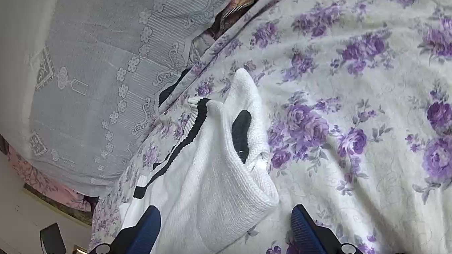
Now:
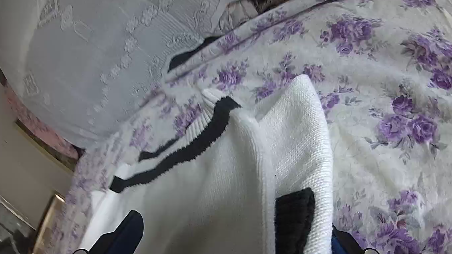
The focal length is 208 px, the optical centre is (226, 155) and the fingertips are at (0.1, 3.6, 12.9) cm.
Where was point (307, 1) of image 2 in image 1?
[239, 23]
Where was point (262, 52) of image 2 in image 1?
[220, 66]
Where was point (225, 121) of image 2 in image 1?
[205, 111]
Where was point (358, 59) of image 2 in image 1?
[271, 47]
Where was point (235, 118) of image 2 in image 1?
[210, 105]
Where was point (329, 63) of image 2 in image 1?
[255, 56]
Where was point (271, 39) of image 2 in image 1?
[223, 56]
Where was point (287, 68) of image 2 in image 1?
[235, 70]
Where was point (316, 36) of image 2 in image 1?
[247, 44]
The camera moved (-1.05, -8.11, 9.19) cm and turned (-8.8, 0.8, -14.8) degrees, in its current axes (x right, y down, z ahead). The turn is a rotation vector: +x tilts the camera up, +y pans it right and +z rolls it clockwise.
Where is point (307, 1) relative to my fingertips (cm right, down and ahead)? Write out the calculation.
Match in image 1: (239, 23)
Lens distortion: too large to triangulate
Depth ≈ 17.6 cm
Right of the camera ≈ 9.3 cm
Down from the camera ≈ -17.9 cm
From the fingertips = (right, down, depth) − fingertips = (9.3, -17.9, 17.6) − (0.1, 3.6, 12.9) = (9.2, -21.5, 4.7) cm
Between the fingers? no
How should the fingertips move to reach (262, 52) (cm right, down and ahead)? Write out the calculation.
Match in image 1: (220, 66)
Lens distortion: large, but it has little effect on this depth
Without the rotation = (220, 66) rotated by (8.8, -0.8, 14.8) degrees = (246, 27)
Disparity in y = 27 − 52 = -25 px
Pixels from centre = 27 − 155 = -128 px
Depth = (focal length × move down − pixels from centre × move ahead) ÷ disparity = (208 × (-8.11) − (-128) × 9.19) ÷ (-25) = (-1686.88 − (-1176.32)) ÷ (-25) = -510.56 ÷ (-25) = 20.4 cm
Right of the camera ≈ 3.9 cm
Down from the camera ≈ -11.3 cm
From the fingertips = (right, down, depth) − fingertips = (3.9, -11.3, 20.4) − (0.1, 3.6, 12.9) = (3.8, -14.9, 7.5) cm
Between the fingers? no
